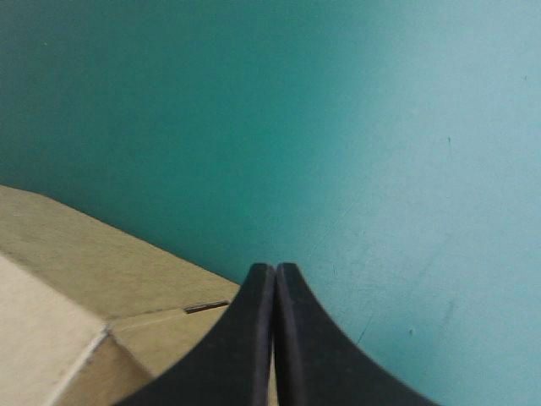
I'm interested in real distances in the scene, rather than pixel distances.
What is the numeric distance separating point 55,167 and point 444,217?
431 mm

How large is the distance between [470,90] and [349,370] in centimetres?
38.8

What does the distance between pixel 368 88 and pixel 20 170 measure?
42.3 cm

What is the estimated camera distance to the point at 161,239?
43.0cm

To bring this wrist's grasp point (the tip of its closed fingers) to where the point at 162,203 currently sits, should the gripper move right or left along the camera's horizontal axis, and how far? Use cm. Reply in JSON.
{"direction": "left", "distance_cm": 11.5}

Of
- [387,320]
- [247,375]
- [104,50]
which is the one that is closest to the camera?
[247,375]

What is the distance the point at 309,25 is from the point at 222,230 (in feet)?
0.83

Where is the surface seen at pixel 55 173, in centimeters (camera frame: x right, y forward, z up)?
(-25.4, 49.8, 1.1)

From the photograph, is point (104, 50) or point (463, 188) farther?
point (104, 50)

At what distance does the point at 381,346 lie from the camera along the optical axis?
1.115 ft

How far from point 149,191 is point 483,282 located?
1.086ft

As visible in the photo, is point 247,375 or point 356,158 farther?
point 356,158

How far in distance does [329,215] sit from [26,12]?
0.55 meters

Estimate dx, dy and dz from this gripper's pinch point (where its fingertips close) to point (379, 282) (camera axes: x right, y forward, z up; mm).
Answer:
(92, 236, -53)

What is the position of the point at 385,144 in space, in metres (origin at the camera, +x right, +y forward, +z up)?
(0.112, 0.402, 0.038)

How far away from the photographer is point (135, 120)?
49.4 cm

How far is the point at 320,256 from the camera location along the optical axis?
1.248ft

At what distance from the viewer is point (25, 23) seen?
1.997 ft

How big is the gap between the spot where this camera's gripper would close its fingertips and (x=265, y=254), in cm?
27.5

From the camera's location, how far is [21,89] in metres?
0.56

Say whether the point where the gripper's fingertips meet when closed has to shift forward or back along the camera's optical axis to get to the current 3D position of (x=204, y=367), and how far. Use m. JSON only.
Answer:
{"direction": "back", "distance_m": 0.053}

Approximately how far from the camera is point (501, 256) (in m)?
0.34

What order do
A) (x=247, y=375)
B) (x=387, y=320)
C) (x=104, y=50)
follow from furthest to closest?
1. (x=104, y=50)
2. (x=387, y=320)
3. (x=247, y=375)

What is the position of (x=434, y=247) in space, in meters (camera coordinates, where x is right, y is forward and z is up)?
(0.140, 0.355, -0.054)

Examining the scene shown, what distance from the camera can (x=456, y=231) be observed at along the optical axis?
355mm

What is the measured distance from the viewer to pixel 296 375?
68mm

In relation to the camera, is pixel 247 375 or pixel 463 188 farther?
pixel 463 188
